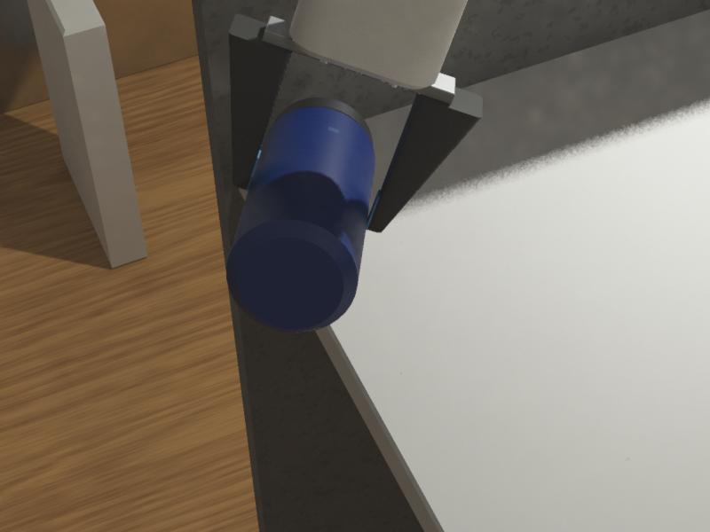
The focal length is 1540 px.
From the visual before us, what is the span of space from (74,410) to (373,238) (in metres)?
0.786

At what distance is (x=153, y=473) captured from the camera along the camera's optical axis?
5.155 ft

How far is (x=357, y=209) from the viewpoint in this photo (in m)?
0.741

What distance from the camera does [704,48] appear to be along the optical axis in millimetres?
1029

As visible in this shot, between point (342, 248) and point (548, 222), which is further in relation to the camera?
point (548, 222)

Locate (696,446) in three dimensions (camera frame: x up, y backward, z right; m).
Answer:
(-0.096, -0.820, 0.182)

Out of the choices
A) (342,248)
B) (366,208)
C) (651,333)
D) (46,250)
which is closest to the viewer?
(342,248)

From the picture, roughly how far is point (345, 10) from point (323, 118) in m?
0.109

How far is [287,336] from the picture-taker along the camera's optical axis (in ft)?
3.671

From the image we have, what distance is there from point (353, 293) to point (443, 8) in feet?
0.451

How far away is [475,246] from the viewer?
3.008 feet

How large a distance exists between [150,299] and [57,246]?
14.2cm

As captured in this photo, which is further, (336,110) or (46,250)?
(46,250)

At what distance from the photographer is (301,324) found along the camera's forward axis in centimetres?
72.0

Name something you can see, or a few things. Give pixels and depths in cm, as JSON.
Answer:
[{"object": "jar", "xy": [304, 218], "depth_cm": 70.1}]

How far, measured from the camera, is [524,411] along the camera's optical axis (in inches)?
32.96

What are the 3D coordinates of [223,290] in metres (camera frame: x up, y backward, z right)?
(-0.028, -1.731, -0.149)

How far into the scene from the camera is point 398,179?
75.1 cm
